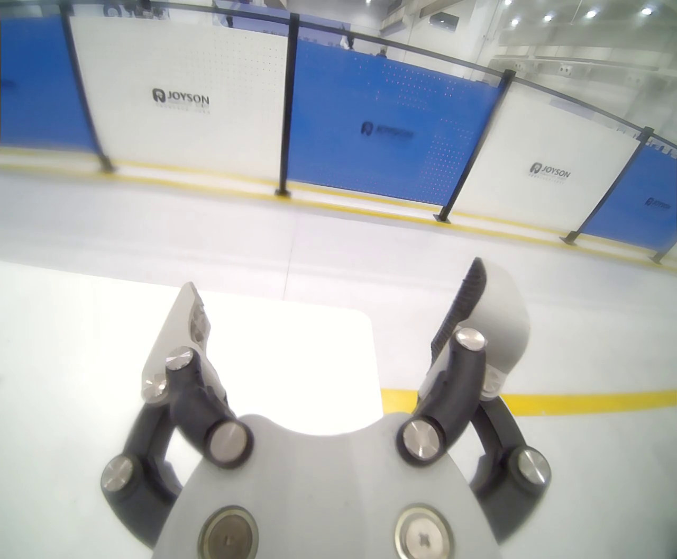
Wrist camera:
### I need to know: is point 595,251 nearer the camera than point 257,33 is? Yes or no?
No

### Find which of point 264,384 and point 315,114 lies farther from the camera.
point 315,114

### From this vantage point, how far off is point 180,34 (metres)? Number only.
1.47

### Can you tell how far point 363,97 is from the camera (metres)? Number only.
1.72

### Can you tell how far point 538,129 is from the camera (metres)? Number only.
1.84

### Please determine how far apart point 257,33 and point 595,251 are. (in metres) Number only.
3.34

